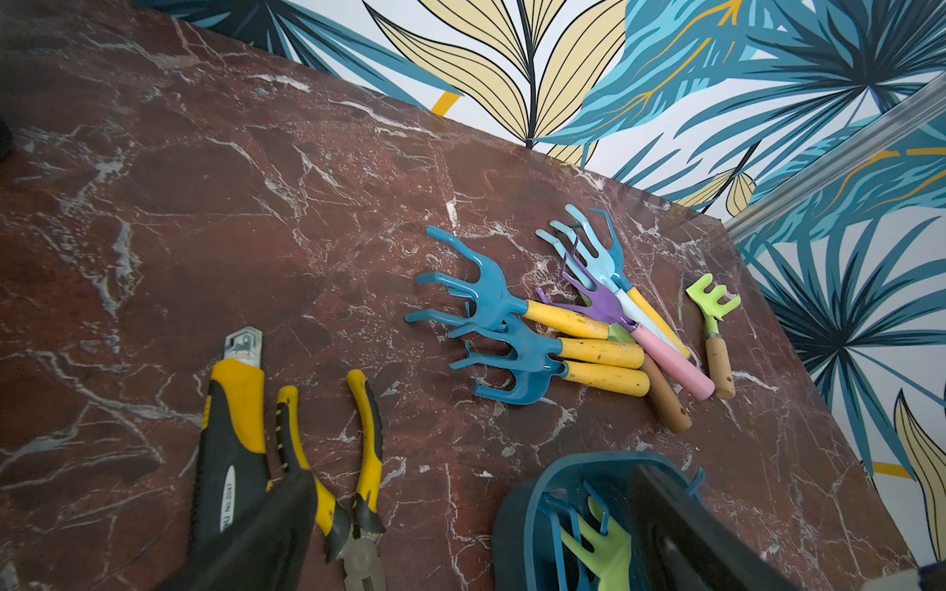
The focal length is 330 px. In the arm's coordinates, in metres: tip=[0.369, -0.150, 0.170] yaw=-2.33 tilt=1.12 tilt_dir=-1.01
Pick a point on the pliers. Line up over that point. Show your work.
Pliers: at (368, 435)
Going straight down, the gripper lands at: (366, 509)
Offset right in the image ≈ -0.005 m
Offset up in the image ≈ 0.039 m
Image right, in the arm's axes = (cos(yaw), sin(yaw)) = (cos(-2.33), sin(-2.33)) = (-0.688, -0.725)
Image up, in the arm's axes = (-sin(yaw), cos(yaw)) = (0.725, -0.688)
Move = offset right · image right + offset up · image up = -0.005 · (-0.688, -0.725) + 0.039 · (0.725, -0.688) = (0.032, -0.023) m
Target = tip + move = (0.369, -0.150) + (0.032, -0.023) = (0.401, -0.173) m
Length of the move = √(0.032² + (-0.023)²) = 0.039 m
Lined up to begin with (within 0.02 m)? 0.039 ≥ 0.02, so no
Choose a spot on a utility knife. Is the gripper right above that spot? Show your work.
Utility knife: at (233, 435)
Going straight down, the gripper lands at: (366, 509)
Offset right in the image ≈ -0.080 m
Offset up in the image ≈ 0.032 m
Image right, in the arm's axes = (cos(yaw), sin(yaw)) = (cos(-2.33), sin(-2.33)) = (-0.688, -0.725)
Image up, in the arm's axes = (-sin(yaw), cos(yaw)) = (0.725, -0.688)
Move = offset right · image right + offset up · image up = -0.080 · (-0.688, -0.725) + 0.032 · (0.725, -0.688) = (0.078, 0.036) m
Target = tip + move = (0.369, -0.150) + (0.078, 0.036) = (0.447, -0.114) m
Length of the move = √(0.078² + 0.036²) = 0.086 m
Lined up (within 0.02 m)? 0.086 ≥ 0.02, so no
